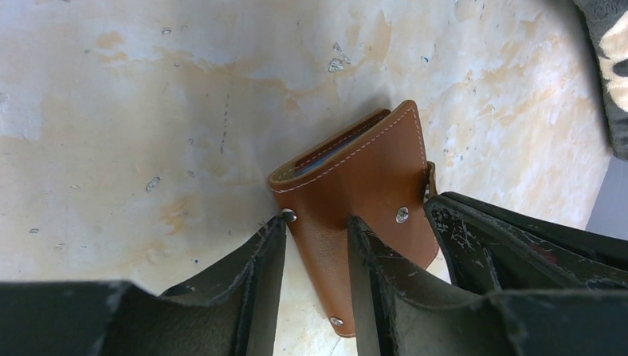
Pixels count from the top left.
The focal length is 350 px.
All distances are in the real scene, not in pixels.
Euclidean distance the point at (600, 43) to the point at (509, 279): 22.3 cm
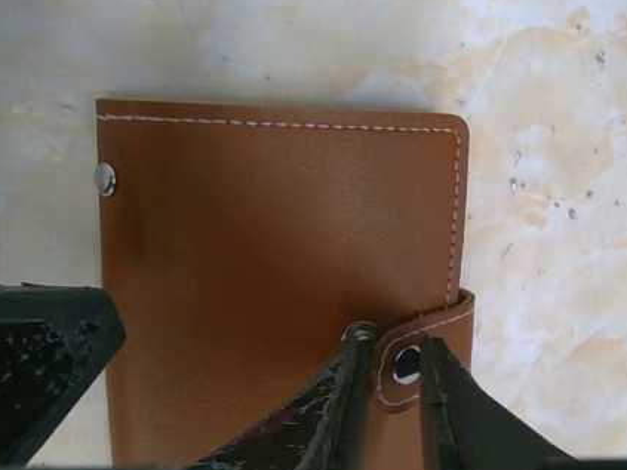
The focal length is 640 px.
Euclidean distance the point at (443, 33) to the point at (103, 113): 8.1 cm
